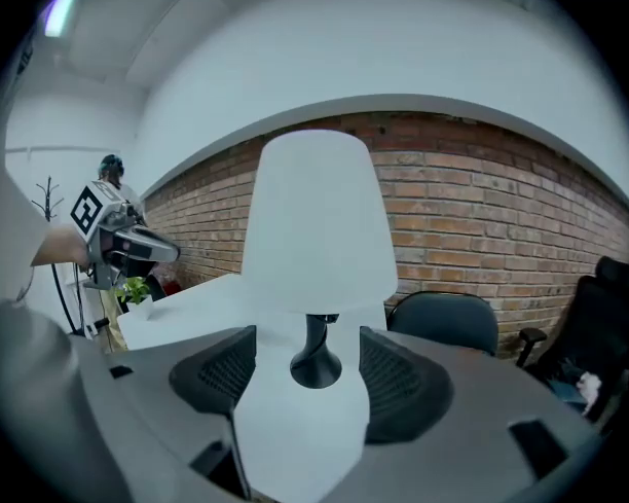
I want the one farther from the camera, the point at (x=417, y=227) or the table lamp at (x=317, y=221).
point at (x=417, y=227)
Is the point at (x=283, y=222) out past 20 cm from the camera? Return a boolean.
false
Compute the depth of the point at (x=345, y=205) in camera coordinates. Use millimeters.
133
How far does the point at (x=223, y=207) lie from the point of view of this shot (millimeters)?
774
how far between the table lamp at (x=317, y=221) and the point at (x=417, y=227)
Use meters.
0.520
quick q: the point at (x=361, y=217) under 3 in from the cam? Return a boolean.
false
